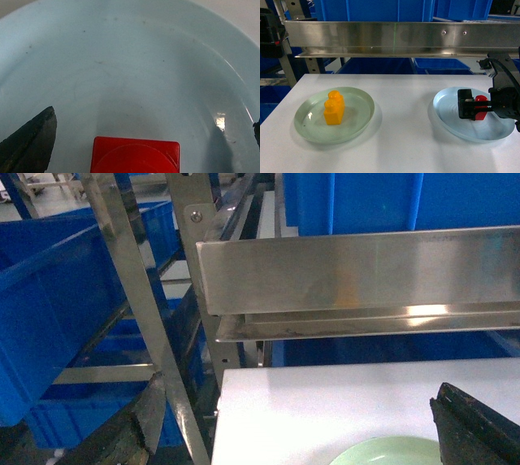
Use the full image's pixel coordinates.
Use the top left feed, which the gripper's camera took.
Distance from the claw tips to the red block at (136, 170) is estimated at 0.031 meters.
